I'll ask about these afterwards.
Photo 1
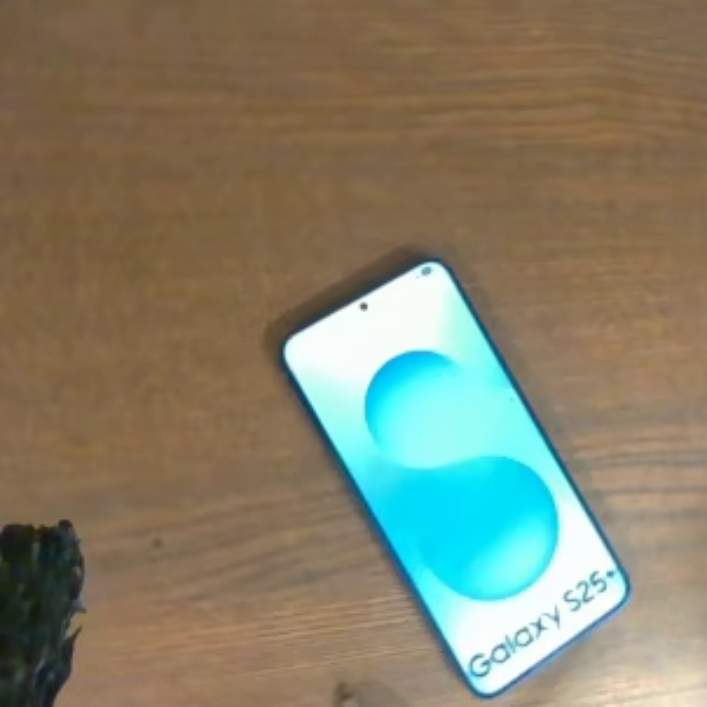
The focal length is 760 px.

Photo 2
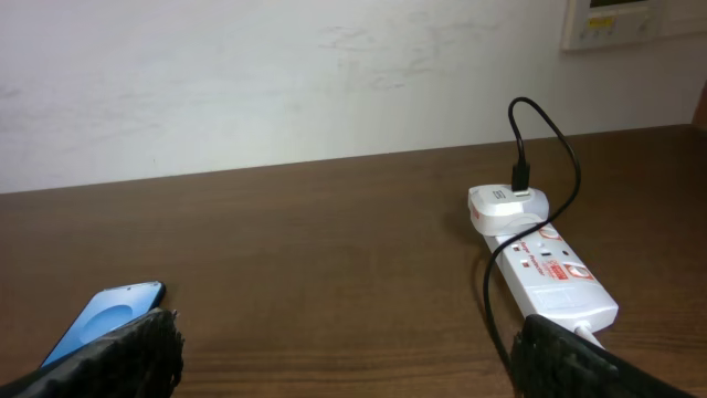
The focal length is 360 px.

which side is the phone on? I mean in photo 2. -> left
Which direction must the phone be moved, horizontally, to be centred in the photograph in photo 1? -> left
